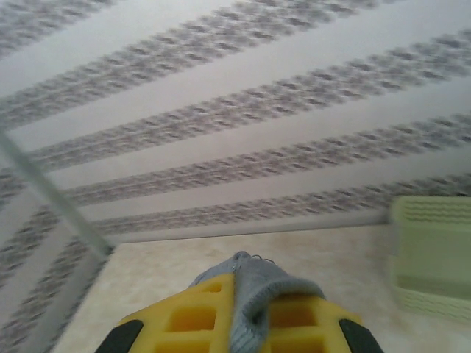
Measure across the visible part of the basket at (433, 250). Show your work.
Real span: about 21.2 cm
Edge pixels: (429, 195), (429, 312)
Apparent span = 312 - 195 = 117 px
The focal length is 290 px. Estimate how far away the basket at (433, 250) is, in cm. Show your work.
Distance from the camera = focal length * real span / apparent span = 290 * 21.2 / 117 = 52.5 cm
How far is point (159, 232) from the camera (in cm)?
85.8
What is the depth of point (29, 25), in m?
0.53
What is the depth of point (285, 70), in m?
0.49
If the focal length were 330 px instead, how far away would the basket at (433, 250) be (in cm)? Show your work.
Distance from the camera = focal length * real span / apparent span = 330 * 21.2 / 117 = 59.8 cm
